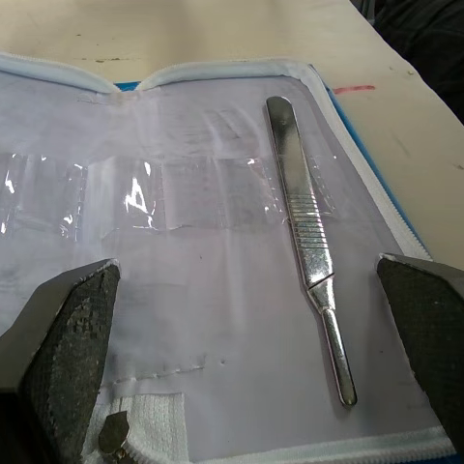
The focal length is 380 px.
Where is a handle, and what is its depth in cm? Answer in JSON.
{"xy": [344, 382], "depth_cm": 8.1}
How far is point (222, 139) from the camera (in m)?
0.133
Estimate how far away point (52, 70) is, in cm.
15.3
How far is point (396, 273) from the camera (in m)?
0.091
